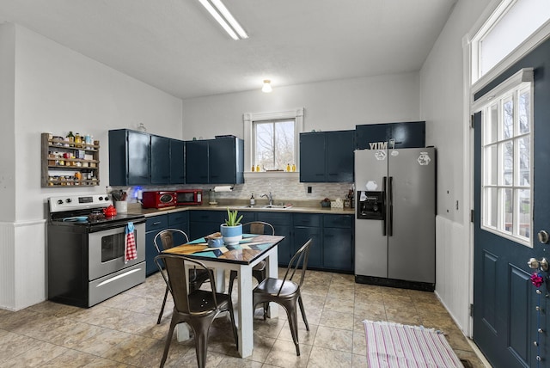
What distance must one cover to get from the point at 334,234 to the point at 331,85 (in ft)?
8.20

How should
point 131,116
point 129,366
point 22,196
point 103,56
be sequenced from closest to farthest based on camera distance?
1. point 129,366
2. point 22,196
3. point 103,56
4. point 131,116

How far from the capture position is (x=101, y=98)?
3.94 meters

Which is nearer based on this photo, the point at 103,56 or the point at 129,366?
the point at 129,366

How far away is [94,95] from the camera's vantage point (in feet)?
12.6

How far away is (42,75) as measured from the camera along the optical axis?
3.20m

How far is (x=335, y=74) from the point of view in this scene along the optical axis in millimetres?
4363

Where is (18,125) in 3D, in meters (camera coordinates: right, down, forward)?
(-2.77, -0.64, 2.95)

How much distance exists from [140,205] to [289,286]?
3.22m

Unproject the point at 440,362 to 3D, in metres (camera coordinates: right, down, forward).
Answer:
(1.23, 1.33, 2.03)

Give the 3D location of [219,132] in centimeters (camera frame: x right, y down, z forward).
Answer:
(-109, -101, 538)

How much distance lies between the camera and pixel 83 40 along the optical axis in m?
3.28

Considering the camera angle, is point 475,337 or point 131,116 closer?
point 475,337

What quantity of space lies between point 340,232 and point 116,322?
2.93m

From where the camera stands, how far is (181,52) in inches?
140

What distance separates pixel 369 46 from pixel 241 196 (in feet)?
10.5

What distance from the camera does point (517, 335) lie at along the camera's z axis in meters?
1.67

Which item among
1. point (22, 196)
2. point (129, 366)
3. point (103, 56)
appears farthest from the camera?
point (103, 56)

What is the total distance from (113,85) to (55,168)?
156 centimetres

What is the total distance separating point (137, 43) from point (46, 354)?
10.8 ft

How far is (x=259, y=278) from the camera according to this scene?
2.93 meters

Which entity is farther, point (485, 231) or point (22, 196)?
point (22, 196)

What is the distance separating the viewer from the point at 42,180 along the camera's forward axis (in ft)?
10.3
